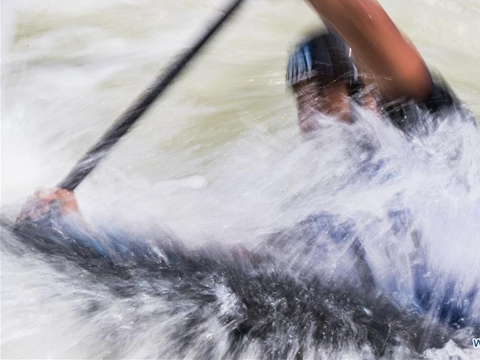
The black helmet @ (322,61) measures 0.20 metres across.
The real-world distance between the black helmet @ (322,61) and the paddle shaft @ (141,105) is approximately 0.59 metres.
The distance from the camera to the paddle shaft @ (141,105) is 2.85 metres.
